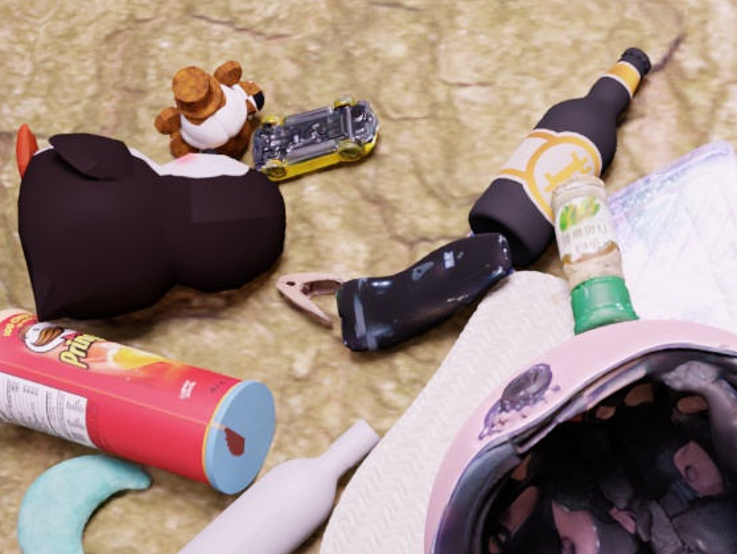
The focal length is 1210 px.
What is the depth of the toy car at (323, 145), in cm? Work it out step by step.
Edge pixels: (252, 154), (378, 124)
True size across the line of sight ≈ 10.1 cm
Size in the image = √((378 − 252)² + (154 − 124)²) = 130 px
Distance = focal length × true size / size in the image = 1210 × 10.1 / 130 = 94.0 cm
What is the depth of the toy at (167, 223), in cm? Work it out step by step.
Edge pixels: (17, 223), (286, 223)
True size across the line of sight ≈ 19.6 cm
Size in the image = 286 − 17 = 269 px
Distance = focal length × true size / size in the image = 1210 × 19.6 / 269 = 88.2 cm
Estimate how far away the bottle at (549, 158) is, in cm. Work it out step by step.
Edge pixels: (643, 51), (503, 236)
True size across the line of sight ≈ 16.5 cm
Size in the image = √((643 − 503)² + (236 − 51)²) = 232 px
Distance = focal length × true size / size in the image = 1210 × 16.5 / 232 = 86.1 cm
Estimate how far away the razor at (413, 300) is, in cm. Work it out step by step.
Edge pixels: (340, 325), (510, 261)
True size across the line of sight ≈ 12.7 cm
Size in the image = √((510 − 340)² + (325 − 261)²) = 182 px
Distance = focal length × true size / size in the image = 1210 × 12.7 / 182 = 84.4 cm
